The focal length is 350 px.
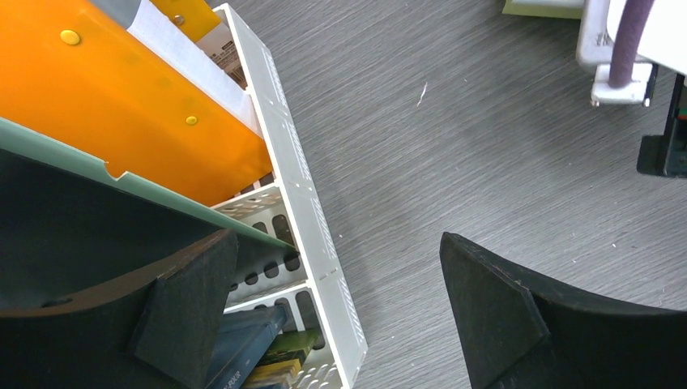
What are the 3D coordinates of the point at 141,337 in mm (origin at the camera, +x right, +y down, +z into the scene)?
(-46, 33, 79)

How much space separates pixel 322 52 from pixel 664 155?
297mm

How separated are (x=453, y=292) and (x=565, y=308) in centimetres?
6.8

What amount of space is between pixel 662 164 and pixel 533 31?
0.644 ft

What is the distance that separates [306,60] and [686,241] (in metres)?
0.381

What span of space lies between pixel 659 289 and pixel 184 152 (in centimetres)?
40.7

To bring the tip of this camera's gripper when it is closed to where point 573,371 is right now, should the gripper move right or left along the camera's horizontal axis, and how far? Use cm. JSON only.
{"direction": "right", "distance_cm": 4.6}

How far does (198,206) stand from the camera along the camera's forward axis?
214mm

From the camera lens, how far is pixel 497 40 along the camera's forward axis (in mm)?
332

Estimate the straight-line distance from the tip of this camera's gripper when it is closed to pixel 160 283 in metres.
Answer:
0.075

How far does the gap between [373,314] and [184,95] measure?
0.817 feet

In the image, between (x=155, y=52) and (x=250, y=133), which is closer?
(x=155, y=52)

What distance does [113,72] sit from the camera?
0.201 m

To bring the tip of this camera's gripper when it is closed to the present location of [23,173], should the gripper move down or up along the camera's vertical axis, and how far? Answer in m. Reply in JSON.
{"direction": "up", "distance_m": 0.027}

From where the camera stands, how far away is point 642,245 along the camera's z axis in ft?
0.966

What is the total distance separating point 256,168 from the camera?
343 millimetres

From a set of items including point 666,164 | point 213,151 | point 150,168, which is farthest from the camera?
point 213,151

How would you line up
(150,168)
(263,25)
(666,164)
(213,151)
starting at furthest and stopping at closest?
(263,25), (213,151), (150,168), (666,164)

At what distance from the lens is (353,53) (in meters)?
0.361

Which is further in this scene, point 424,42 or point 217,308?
point 424,42

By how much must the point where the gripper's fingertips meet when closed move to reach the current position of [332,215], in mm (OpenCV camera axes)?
(-8, 2, 203)

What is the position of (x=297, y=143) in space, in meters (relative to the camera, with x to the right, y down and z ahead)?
(-0.046, -0.053, 0.355)

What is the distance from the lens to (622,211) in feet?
0.982

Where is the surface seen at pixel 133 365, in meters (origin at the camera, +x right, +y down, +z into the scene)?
(-0.047, 0.038, 0.077)

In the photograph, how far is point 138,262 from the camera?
235 millimetres

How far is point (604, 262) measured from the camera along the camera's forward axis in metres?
0.299

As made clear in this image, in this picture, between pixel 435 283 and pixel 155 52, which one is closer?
pixel 155 52
